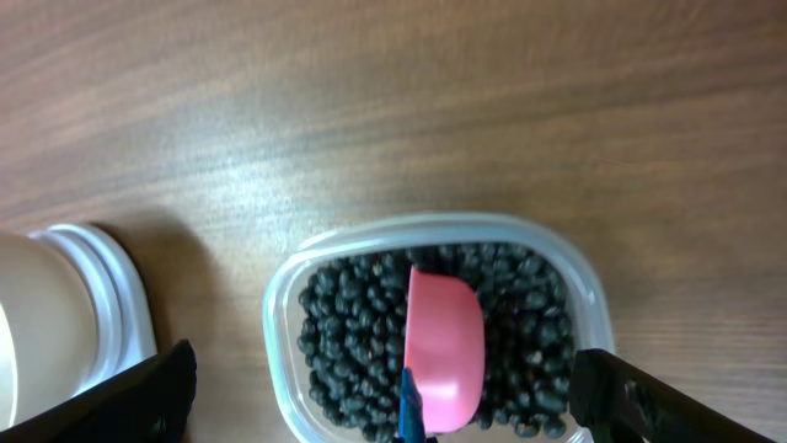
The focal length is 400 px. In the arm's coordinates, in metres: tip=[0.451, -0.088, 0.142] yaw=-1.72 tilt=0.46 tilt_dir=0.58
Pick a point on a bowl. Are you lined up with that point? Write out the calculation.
Bowl: at (440, 228)
Going straight down, the gripper lands at: (451, 283)
Gap right in the image ≈ -0.004 m
Gap up in the image ≈ 0.025 m
Image right, in the arm's axes = (cos(yaw), sin(yaw)) = (cos(-1.72), sin(-1.72)) = (-0.149, -0.989)
Image up, in the arm's axes = (-sin(yaw), cos(yaw)) = (0.989, -0.149)
Move = gap right × image right + gap up × image up = -0.004 × (-0.149, -0.989) + 0.025 × (0.989, -0.149) = (0.025, 0.000) m
Target = tip + move = (0.451, -0.088) + (0.025, 0.000) = (0.476, -0.088) m
Length of the move = √(0.025² + 0.000²) = 0.025 m
Lined up (within 0.02 m)? 0.025 ≥ 0.02, so no
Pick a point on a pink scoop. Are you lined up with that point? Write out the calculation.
Pink scoop: at (444, 334)
Going straight down, the gripper lands at: (451, 283)
Gap right in the image ≈ 0.001 m
Gap up in the image ≈ -0.016 m
Image right, in the arm's axes = (cos(yaw), sin(yaw)) = (cos(-1.72), sin(-1.72)) = (-0.149, -0.989)
Image up, in the arm's axes = (-sin(yaw), cos(yaw)) = (0.989, -0.149)
Move = gap right × image right + gap up × image up = 0.001 × (-0.149, -0.989) + (-0.016) × (0.989, -0.149) = (-0.016, 0.001) m
Target = tip + move = (0.451, -0.088) + (-0.016, 0.001) = (0.435, -0.087) m
Length of the move = √((-0.016)² + 0.001²) = 0.016 m
Lined up (within 0.02 m)? 0.016 < 0.02, so yes
